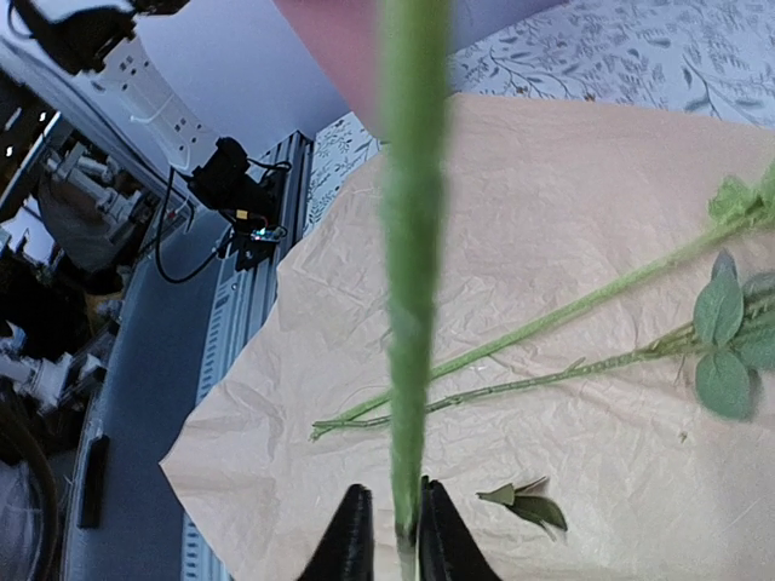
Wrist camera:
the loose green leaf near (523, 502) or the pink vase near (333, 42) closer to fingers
The loose green leaf
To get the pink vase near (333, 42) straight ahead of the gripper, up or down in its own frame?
Up
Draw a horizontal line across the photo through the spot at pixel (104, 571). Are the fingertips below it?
No
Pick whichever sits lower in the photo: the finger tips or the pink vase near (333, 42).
The finger tips
